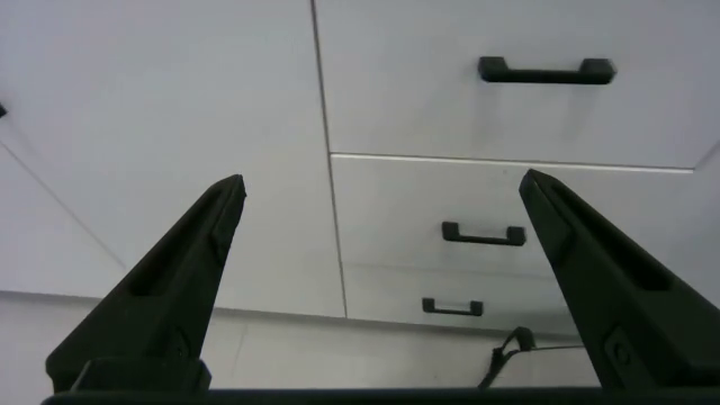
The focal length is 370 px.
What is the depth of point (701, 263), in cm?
47.1
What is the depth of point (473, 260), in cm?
50.6
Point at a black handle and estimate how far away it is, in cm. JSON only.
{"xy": [596, 73], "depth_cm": 27.8}
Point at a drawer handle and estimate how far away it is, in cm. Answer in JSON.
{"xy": [515, 237], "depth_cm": 44.1}
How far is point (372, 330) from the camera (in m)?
0.74
